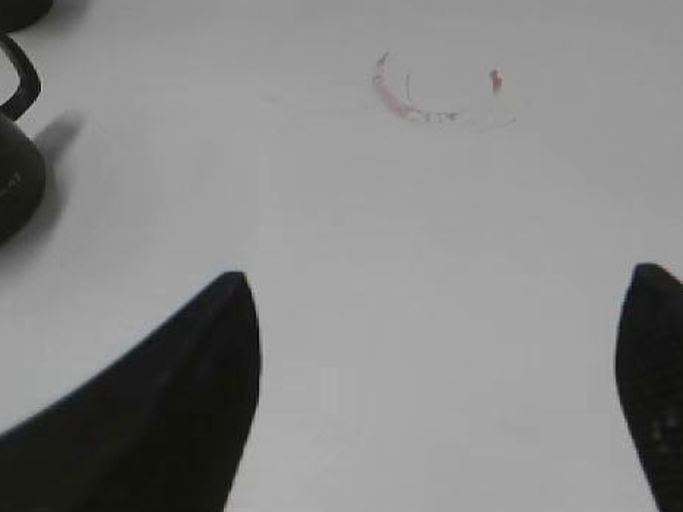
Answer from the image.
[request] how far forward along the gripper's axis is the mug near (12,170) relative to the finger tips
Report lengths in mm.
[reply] 247 millimeters along the approach axis.
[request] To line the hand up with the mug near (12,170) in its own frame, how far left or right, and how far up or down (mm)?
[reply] It's 217 millimeters left and 78 millimeters down in the gripper's frame.
